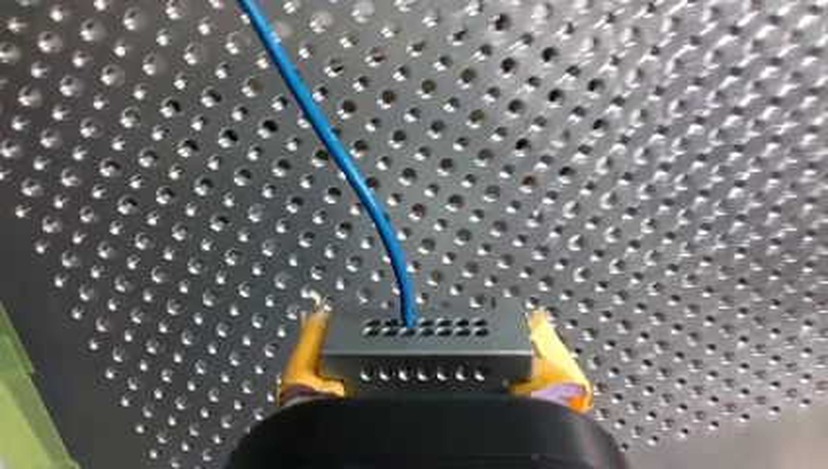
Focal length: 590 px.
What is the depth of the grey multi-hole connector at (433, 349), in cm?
11.5
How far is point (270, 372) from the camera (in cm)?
34.1
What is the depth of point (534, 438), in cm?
7.7
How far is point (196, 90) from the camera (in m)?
0.278
